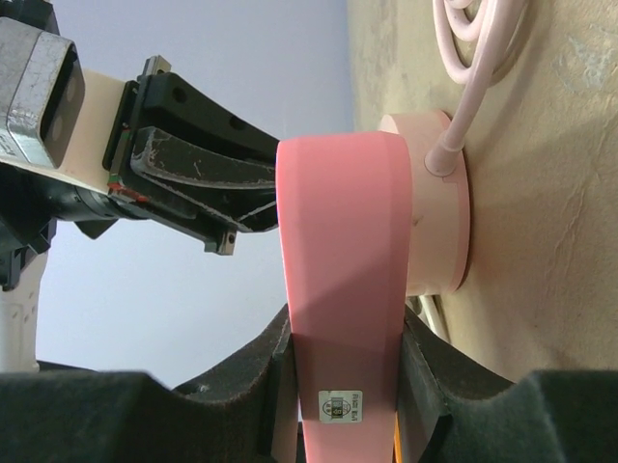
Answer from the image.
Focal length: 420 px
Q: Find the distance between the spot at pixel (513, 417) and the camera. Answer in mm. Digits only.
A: 35
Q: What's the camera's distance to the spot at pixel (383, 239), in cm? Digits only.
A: 9.3
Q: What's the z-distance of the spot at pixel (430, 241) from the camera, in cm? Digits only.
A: 18.4
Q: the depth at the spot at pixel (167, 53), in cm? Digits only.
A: 71.5
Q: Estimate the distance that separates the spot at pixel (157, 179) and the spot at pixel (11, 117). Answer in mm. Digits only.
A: 63
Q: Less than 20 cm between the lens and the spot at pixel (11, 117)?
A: yes
